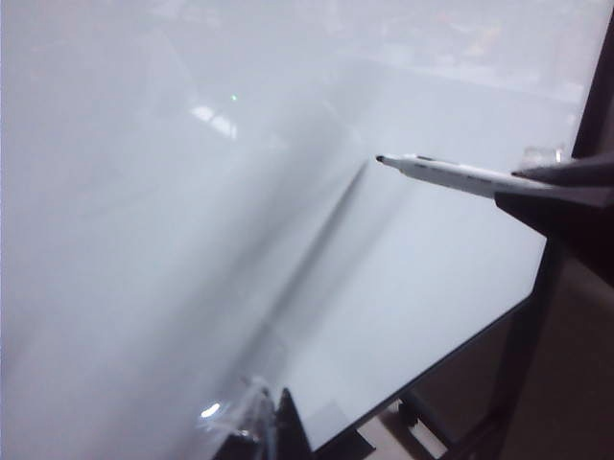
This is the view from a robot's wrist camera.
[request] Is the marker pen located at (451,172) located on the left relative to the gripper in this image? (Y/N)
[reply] N
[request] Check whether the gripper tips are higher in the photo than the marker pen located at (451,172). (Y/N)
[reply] N
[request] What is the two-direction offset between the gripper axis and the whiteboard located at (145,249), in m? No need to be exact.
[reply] left: 0.08, down: 0.04
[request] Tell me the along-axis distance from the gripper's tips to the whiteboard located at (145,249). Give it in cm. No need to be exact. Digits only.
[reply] 14
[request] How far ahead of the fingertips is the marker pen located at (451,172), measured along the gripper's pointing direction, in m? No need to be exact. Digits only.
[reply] 0.17
